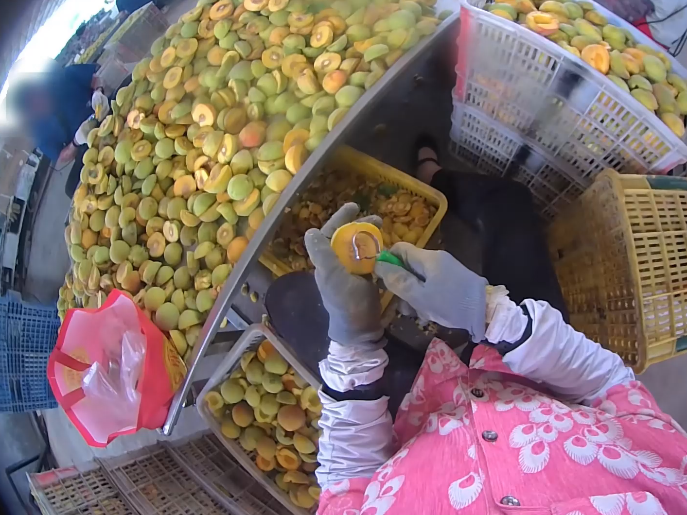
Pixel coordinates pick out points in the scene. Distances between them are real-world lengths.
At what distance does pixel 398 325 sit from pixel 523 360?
605mm

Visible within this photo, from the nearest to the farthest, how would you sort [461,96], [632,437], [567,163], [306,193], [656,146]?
1. [632,437]
2. [656,146]
3. [567,163]
4. [461,96]
5. [306,193]

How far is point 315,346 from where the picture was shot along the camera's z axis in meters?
0.436

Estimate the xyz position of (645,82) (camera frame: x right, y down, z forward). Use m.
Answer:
(0.506, -0.341, 0.250)

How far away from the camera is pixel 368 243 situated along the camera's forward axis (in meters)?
0.327

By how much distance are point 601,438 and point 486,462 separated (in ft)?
0.351

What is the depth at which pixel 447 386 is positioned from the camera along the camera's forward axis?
0.339m

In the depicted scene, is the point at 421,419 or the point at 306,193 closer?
the point at 421,419

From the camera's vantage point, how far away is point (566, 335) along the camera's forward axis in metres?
0.249

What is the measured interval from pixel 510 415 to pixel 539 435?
1.74 inches

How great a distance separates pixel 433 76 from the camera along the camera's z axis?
0.962m

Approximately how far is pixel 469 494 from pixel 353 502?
5.90 inches

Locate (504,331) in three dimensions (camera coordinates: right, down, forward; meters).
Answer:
(0.158, 0.073, 0.259)

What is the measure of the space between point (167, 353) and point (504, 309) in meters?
0.541

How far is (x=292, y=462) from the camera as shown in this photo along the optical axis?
613 millimetres

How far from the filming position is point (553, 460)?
0.486 feet

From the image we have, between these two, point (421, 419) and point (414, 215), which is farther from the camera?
point (414, 215)

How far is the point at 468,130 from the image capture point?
73.1cm

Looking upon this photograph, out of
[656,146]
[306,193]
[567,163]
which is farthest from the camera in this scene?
[306,193]

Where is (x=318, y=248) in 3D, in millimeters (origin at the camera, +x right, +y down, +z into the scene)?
(-24, -9, 297)

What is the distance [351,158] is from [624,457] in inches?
30.13

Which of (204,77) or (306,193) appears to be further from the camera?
(306,193)

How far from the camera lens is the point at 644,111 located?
0.244m
